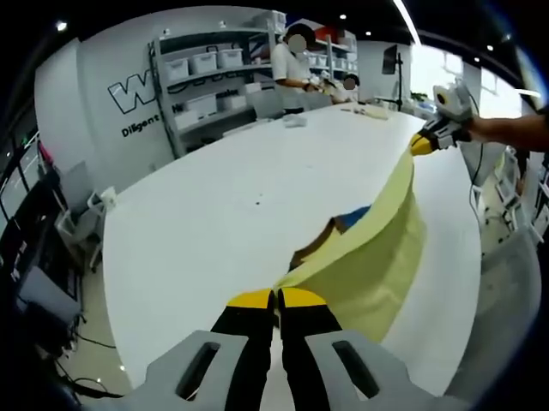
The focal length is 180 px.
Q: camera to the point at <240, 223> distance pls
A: About 16.0 in
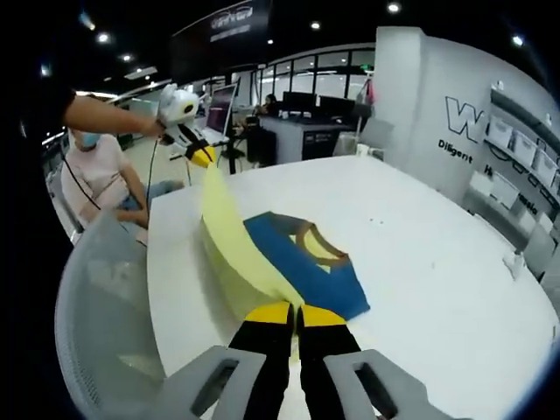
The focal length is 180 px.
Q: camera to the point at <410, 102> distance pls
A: About 63.3 in
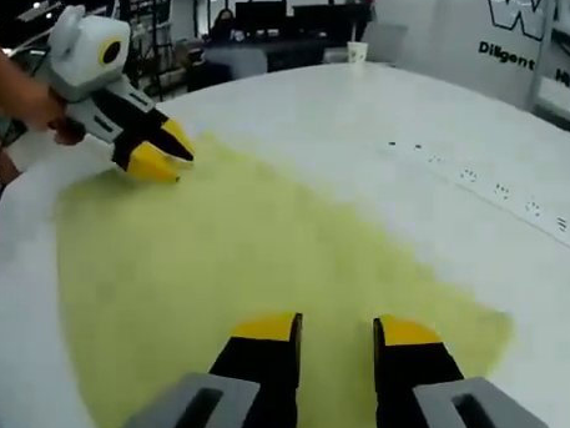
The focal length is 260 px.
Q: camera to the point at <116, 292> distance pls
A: About 6.0 in
